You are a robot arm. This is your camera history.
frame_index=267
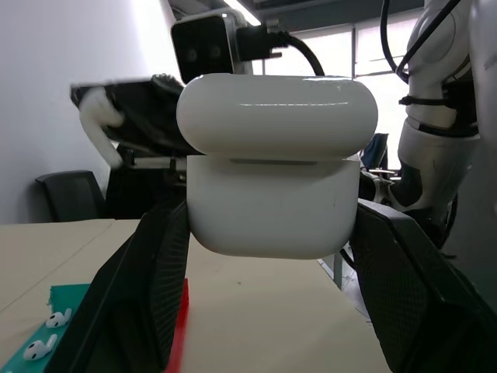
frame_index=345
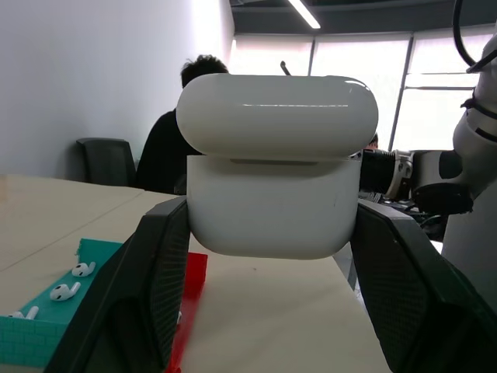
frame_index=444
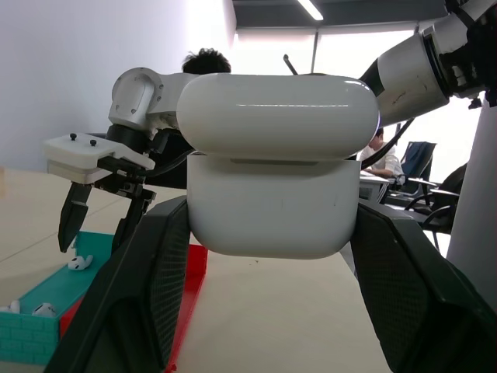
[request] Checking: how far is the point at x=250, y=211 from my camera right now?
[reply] Somewhere near 3 in.
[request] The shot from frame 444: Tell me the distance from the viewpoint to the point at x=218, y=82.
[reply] It's roughly 3 in from the lens.
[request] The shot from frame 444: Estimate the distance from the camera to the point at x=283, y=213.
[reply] Close to 3 in.
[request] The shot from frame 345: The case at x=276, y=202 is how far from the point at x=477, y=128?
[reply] Around 12 in.
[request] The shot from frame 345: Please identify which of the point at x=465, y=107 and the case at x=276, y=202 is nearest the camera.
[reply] It's the case at x=276, y=202.
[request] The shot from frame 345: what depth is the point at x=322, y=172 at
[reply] I'd say 3 in.
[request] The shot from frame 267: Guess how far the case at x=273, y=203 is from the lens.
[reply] The depth is 3 in.
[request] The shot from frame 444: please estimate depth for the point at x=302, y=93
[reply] Approximately 3 in.
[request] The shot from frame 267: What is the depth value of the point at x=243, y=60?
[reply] About 8 in.
